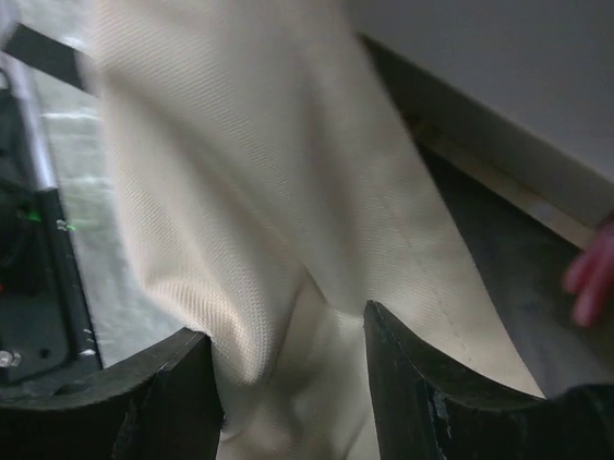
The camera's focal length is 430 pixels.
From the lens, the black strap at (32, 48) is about 12.1 inches away.
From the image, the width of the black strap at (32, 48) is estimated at 1.0 inches.
